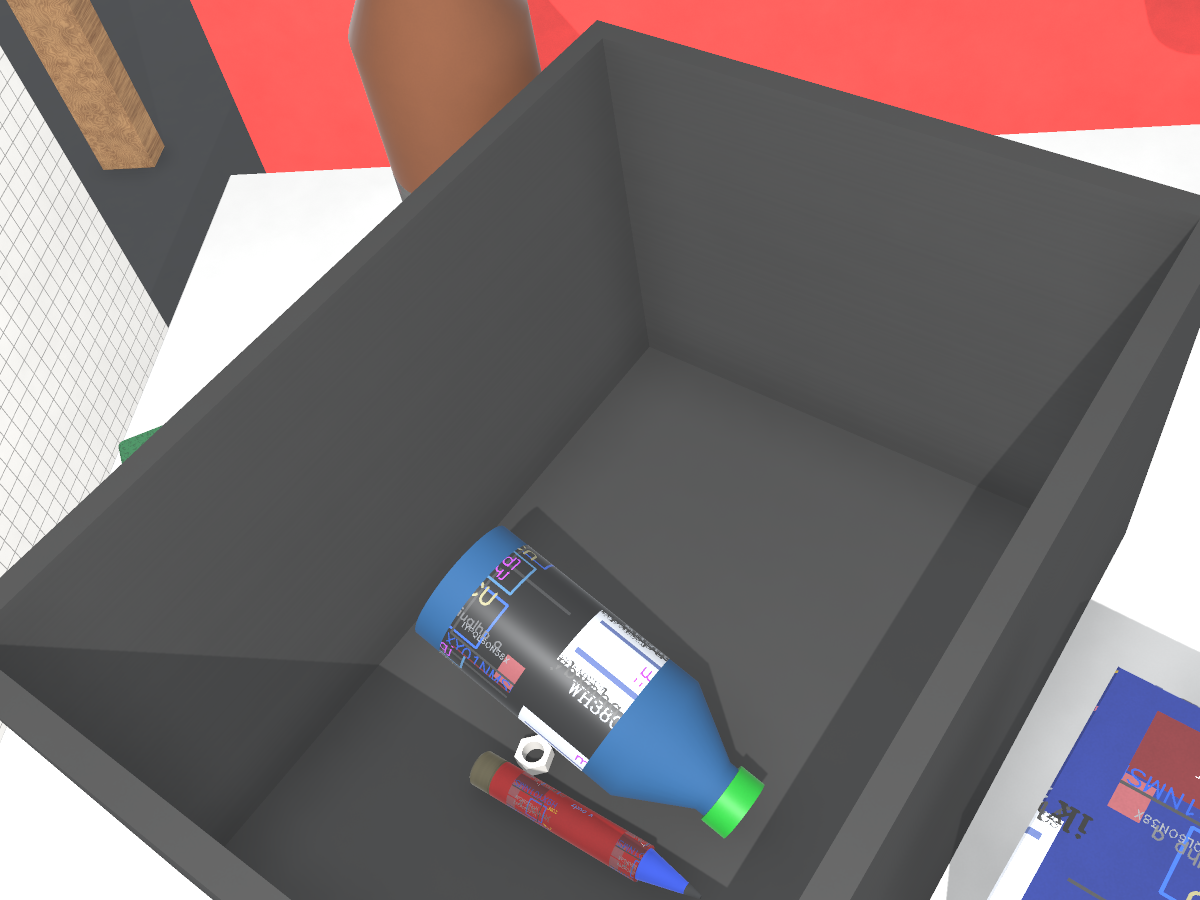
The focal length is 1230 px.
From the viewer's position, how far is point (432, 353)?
57.1 centimetres

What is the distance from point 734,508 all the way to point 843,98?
23.3 centimetres

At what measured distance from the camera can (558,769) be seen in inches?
23.29

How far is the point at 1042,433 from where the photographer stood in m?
0.60

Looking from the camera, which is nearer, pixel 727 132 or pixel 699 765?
pixel 699 765

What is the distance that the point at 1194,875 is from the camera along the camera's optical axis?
36.5 centimetres

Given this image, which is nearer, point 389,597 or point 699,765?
point 699,765

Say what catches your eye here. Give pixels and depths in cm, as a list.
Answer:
- marker [576,823]: 55.6 cm

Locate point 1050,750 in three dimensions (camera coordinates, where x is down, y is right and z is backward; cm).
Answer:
(13.9, 20.8, -56.8)

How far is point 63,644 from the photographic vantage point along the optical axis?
0.45m

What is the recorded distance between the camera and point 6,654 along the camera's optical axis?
0.43 metres

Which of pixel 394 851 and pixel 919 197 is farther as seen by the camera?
pixel 394 851

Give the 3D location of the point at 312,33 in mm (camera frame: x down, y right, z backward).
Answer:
(-305, -211, -899)

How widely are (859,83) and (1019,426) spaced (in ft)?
1.27

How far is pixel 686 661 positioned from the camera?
2.027 ft

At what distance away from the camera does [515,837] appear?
0.57 meters

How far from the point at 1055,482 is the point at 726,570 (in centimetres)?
26.8

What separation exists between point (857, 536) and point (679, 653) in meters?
0.12
